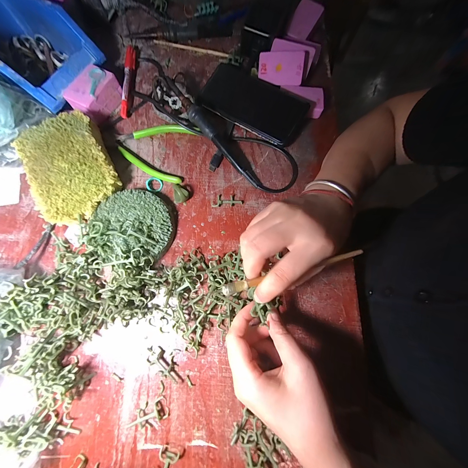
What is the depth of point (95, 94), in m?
0.297
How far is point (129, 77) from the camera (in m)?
0.333
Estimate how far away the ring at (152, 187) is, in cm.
30.0
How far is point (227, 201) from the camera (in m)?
0.293
